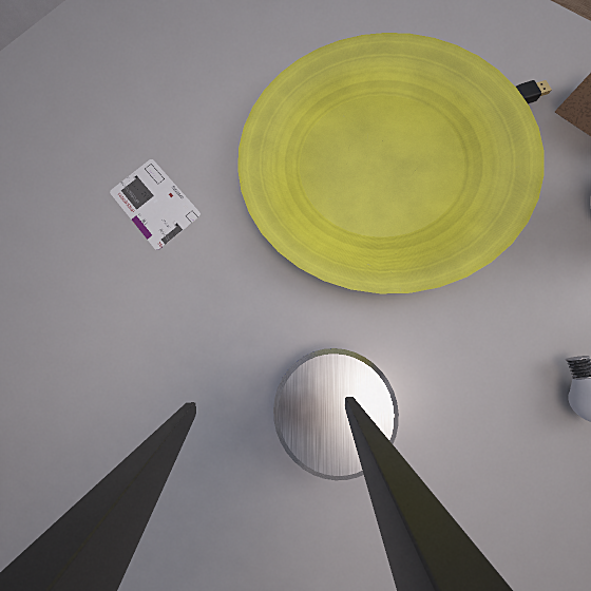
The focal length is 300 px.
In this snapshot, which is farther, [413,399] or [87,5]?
[87,5]

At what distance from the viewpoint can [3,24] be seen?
1.278 feet

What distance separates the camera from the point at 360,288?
0.23 metres

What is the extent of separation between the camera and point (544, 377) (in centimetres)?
22.4

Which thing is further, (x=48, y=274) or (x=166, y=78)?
(x=166, y=78)

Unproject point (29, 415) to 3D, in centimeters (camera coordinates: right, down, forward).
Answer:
(-22.7, 10.2, 25.1)

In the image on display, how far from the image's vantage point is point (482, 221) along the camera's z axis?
241 mm

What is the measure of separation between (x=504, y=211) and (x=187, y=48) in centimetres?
36.6

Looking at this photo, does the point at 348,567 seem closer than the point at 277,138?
Yes

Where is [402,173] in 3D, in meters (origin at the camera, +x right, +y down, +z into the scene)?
(0.097, -0.110, 0.267)

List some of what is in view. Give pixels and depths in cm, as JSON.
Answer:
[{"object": "plate", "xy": [391, 163], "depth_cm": 27.0}, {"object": "USB stick", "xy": [533, 90], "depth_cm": 26.7}, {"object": "card", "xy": [154, 204], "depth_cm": 28.6}, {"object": "can", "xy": [323, 414], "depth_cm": 19.9}]

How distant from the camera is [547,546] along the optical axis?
0.658 feet

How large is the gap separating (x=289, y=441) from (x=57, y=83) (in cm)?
44.7

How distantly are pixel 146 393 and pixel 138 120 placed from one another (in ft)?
0.90

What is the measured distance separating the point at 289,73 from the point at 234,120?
6.8cm

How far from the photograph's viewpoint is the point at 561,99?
27.4 cm

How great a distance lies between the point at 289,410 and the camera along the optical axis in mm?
201

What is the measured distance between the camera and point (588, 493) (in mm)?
205
